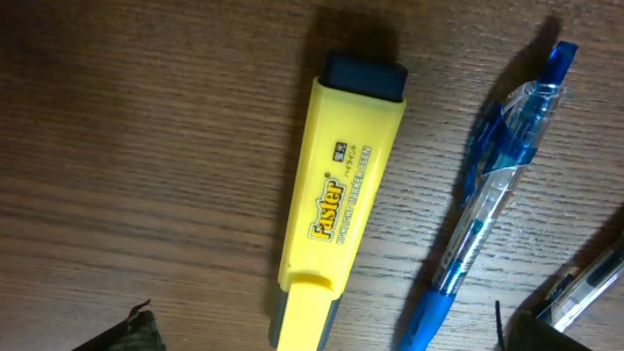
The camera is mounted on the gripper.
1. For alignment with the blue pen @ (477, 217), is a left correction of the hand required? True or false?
False.
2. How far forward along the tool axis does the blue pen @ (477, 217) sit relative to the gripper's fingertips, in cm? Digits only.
3.8
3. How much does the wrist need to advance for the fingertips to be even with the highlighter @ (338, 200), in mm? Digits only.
33
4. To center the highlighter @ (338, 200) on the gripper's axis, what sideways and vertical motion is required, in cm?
right 0.1 / up 2.1
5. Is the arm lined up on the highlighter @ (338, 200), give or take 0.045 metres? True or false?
True.
